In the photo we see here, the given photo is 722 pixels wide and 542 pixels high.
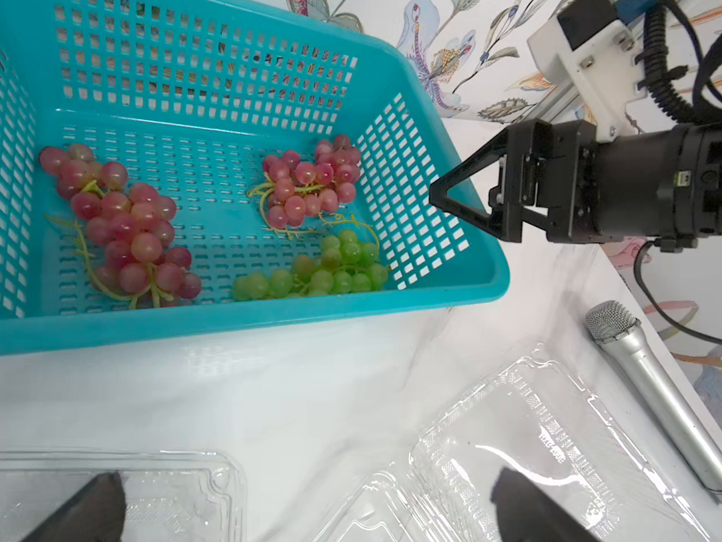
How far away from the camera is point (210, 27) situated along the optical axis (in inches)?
11.54

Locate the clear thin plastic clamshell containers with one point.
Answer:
(568, 448)

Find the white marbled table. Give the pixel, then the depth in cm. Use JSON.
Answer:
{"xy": [302, 395], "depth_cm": 28.6}

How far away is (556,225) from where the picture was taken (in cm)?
22.6

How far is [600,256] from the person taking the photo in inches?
24.28

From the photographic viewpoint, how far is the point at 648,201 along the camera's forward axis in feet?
0.692

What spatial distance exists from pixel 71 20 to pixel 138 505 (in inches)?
12.07

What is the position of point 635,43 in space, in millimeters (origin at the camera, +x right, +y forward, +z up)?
(139, 220, 110)

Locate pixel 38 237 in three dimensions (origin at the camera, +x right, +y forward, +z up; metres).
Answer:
(-0.220, 0.235, 0.021)

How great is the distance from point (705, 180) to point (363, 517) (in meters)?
0.263

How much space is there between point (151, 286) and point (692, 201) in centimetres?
29.5

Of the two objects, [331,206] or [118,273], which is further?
[331,206]

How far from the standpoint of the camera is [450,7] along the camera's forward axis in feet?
1.469

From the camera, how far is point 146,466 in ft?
0.703

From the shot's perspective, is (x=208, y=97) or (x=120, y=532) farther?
(x=208, y=97)

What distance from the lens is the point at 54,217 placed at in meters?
0.249

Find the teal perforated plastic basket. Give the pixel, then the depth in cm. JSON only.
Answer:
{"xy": [183, 324], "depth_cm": 16.5}

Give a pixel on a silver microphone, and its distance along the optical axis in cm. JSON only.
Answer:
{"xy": [664, 407], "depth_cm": 47.1}

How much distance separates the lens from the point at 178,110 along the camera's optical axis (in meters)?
0.330

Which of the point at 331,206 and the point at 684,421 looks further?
the point at 684,421

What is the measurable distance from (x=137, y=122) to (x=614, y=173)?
0.351m
